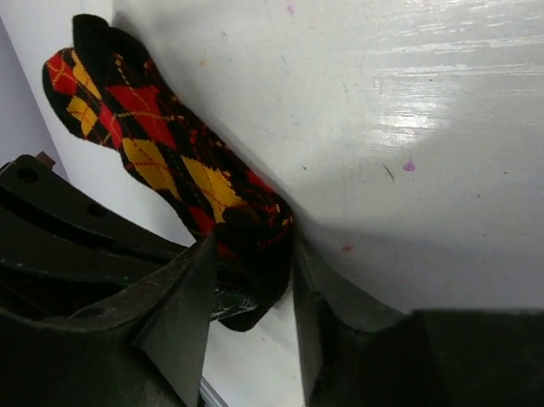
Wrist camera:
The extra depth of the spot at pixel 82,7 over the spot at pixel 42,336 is 8 inches.
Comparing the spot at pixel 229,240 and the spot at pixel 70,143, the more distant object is the spot at pixel 70,143.
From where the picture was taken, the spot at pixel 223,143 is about 6 inches away.
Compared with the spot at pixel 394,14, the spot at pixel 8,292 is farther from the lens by 3 inches.
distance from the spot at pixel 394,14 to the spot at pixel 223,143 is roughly 4 inches
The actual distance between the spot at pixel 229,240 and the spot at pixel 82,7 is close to 8 inches.
